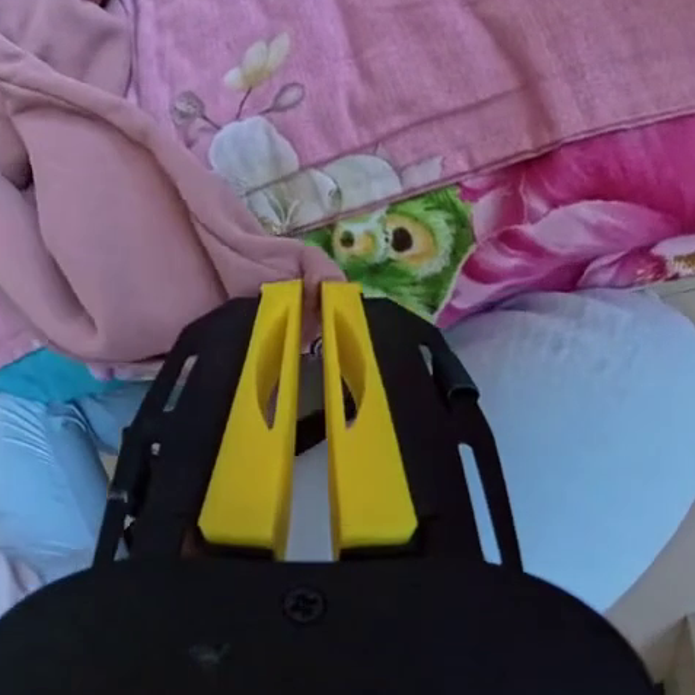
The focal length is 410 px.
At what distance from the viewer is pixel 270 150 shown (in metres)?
0.178

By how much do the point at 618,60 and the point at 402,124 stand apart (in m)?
0.091

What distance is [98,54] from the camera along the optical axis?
20.1cm

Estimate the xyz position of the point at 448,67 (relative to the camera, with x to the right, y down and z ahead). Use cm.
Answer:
(4.3, -10.9, 13.5)

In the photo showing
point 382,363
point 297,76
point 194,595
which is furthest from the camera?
point 297,76

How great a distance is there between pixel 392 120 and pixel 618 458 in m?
0.157

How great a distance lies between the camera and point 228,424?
0.077m

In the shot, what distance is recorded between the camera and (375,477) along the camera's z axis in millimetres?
72

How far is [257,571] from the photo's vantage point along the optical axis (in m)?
0.052

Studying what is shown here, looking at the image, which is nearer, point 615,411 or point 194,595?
point 194,595

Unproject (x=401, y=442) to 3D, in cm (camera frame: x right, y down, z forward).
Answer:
(1.0, 1.8, 7.7)

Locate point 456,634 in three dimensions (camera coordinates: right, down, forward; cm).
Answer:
(1.5, 3.8, 4.7)

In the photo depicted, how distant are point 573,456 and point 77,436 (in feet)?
1.932

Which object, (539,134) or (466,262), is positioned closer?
(539,134)

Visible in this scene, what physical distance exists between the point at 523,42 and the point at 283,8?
122 millimetres

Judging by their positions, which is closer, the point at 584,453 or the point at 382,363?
the point at 382,363

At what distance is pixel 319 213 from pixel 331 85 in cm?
6.0

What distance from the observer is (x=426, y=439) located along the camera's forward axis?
0.255 ft

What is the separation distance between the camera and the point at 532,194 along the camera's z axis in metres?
0.143

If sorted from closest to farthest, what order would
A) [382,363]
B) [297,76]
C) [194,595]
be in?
[194,595] < [382,363] < [297,76]

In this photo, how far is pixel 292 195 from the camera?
187 millimetres

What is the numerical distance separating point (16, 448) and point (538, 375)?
58.5 cm

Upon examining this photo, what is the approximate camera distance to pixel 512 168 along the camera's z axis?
0.147 metres
